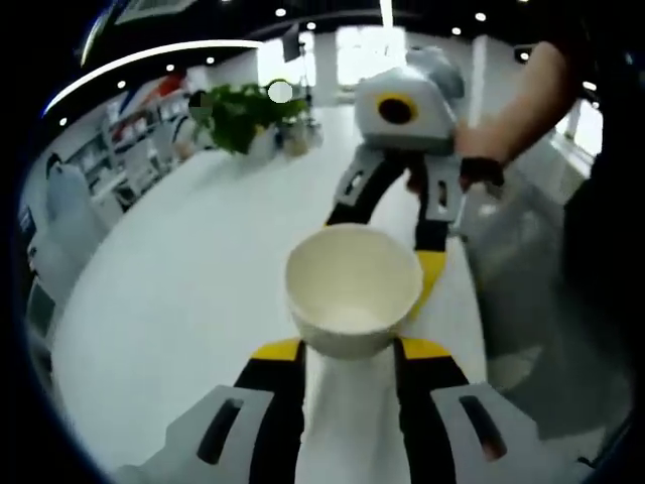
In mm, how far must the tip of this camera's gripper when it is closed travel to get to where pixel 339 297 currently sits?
23

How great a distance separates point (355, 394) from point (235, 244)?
31.5cm

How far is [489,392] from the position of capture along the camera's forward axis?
49 mm

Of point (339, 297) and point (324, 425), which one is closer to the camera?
point (339, 297)

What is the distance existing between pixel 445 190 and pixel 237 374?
0.283m

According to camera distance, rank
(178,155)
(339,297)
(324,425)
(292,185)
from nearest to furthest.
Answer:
(339,297) < (324,425) < (292,185) < (178,155)

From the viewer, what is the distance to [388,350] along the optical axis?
0.219 meters

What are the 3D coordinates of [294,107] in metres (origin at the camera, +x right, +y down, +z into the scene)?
(-0.159, -0.442, 0.553)

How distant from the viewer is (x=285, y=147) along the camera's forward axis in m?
0.661

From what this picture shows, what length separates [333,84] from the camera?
3.842m

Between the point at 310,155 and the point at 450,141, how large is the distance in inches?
23.06

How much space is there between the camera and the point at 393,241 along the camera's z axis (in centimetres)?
12.8

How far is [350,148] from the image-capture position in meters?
0.672

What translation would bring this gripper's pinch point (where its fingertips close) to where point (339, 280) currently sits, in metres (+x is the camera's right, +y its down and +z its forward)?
(-0.002, -0.029, 0.016)

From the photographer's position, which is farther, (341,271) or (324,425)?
(324,425)

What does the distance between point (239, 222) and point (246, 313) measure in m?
0.220

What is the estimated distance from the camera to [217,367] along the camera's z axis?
0.657 ft

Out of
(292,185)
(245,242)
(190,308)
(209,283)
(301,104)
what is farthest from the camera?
(301,104)

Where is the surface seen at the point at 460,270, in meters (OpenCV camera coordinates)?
(0.174, 0.034, 0.293)

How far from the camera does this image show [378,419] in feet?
0.537

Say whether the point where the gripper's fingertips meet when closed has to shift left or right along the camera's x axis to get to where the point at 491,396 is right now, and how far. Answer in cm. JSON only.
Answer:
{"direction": "right", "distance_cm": 5.2}

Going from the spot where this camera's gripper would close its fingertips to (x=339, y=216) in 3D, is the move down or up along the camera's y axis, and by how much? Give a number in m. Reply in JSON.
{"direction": "up", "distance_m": 0.076}

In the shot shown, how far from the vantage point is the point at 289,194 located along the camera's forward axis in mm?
468

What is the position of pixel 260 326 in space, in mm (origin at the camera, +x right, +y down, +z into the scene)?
(-108, 98, 245)

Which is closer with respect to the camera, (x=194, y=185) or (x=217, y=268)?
(x=217, y=268)

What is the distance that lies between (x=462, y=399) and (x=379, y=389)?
166 mm

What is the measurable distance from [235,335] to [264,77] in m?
5.710
